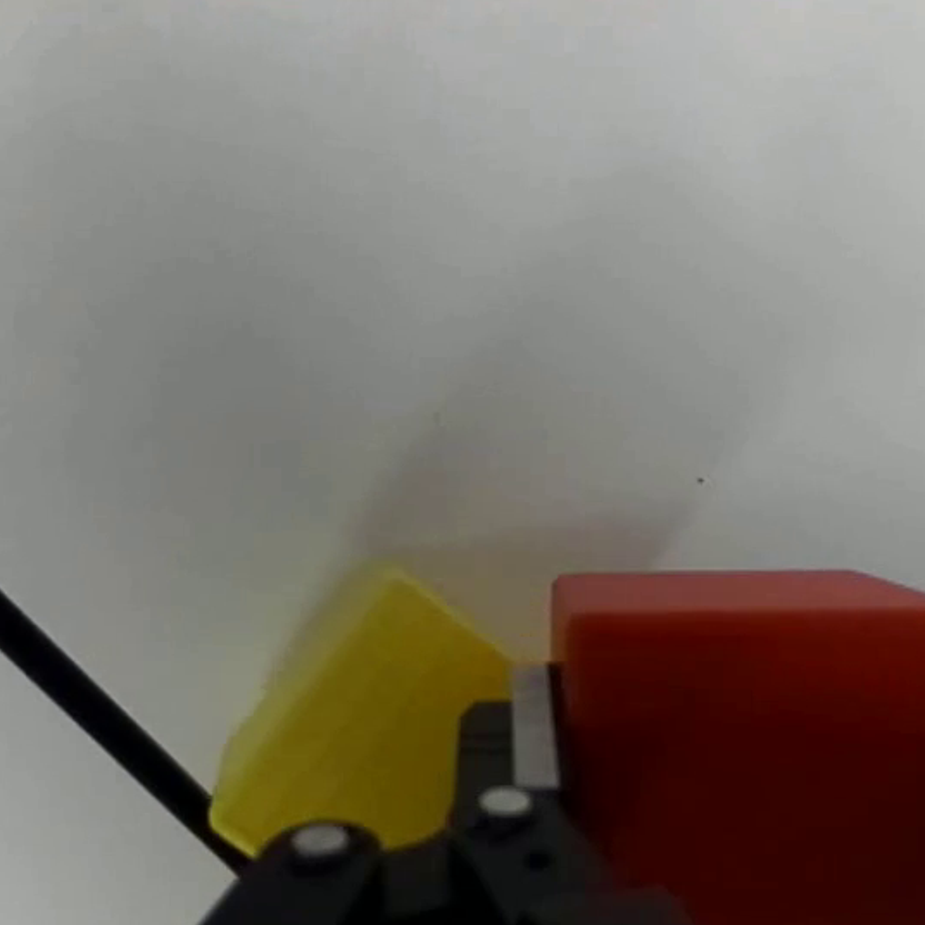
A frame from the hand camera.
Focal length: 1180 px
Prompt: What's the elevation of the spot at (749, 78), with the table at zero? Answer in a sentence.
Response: Measured up from the table, the spot at (749, 78) is at 0.0 cm.

